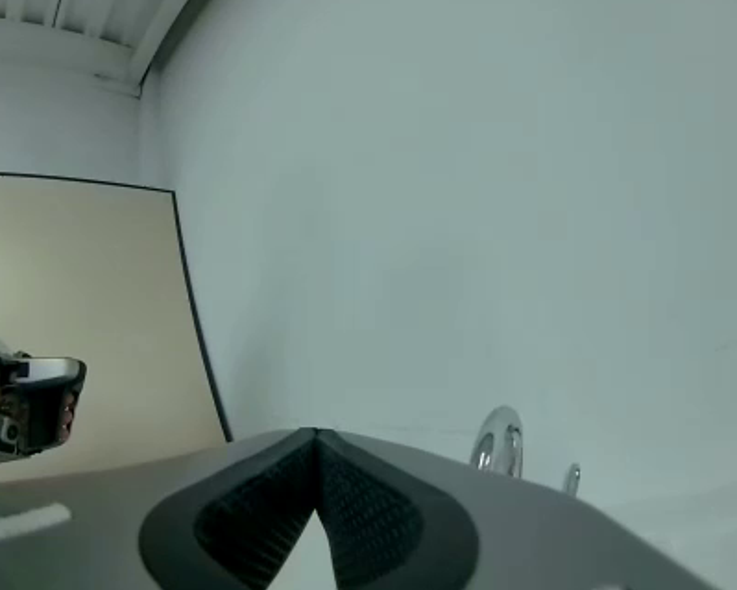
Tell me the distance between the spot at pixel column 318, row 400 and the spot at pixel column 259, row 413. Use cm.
23.5
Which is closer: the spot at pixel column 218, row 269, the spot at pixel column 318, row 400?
spot at pixel column 318, row 400
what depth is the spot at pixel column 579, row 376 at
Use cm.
33.7
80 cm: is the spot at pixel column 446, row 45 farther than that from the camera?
no
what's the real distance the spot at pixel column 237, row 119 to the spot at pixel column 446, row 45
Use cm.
62.1
